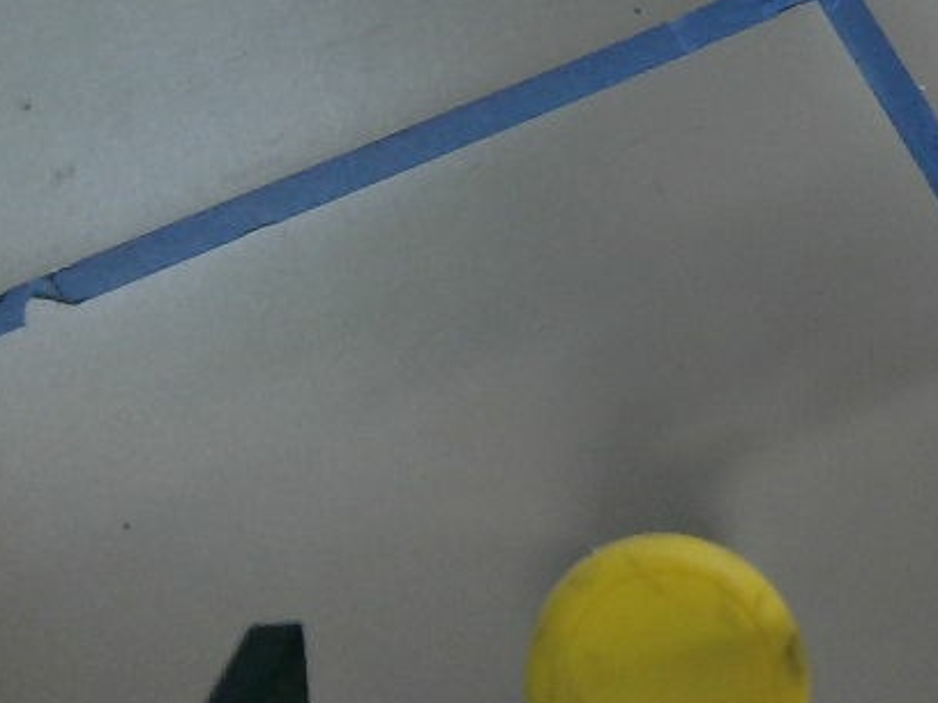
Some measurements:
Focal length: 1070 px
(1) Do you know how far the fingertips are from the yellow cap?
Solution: roughly 16 millimetres
